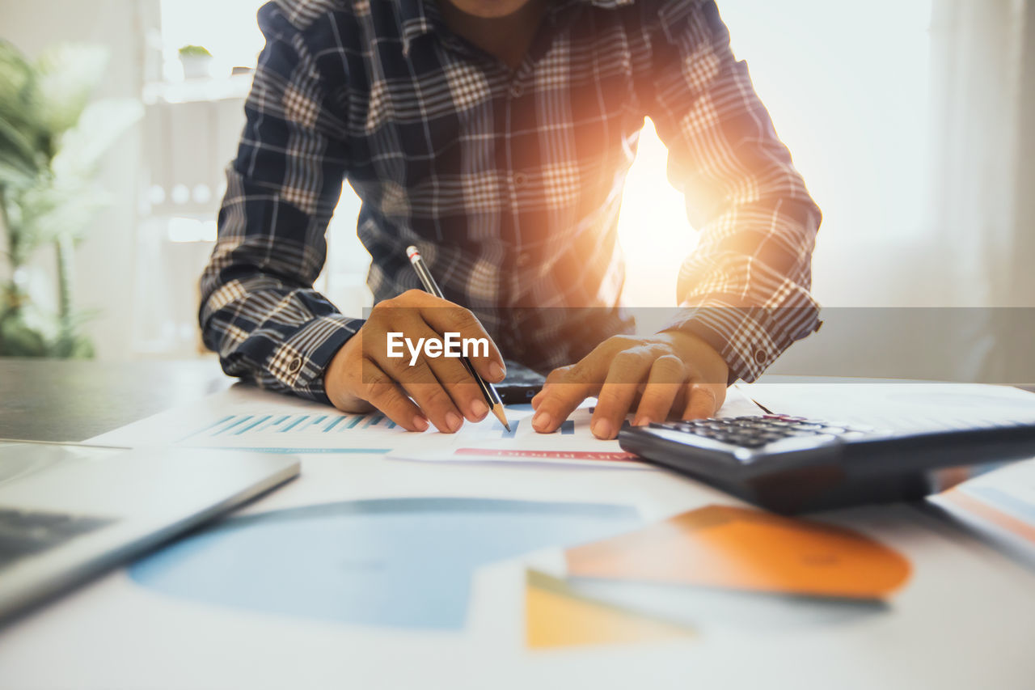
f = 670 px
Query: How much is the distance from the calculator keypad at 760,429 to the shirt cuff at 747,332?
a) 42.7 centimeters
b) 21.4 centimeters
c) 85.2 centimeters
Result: b) 21.4 centimeters
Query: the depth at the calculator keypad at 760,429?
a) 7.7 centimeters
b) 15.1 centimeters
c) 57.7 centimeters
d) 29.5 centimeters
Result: d) 29.5 centimeters
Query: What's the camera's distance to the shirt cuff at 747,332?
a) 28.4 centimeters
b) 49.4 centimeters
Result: b) 49.4 centimeters
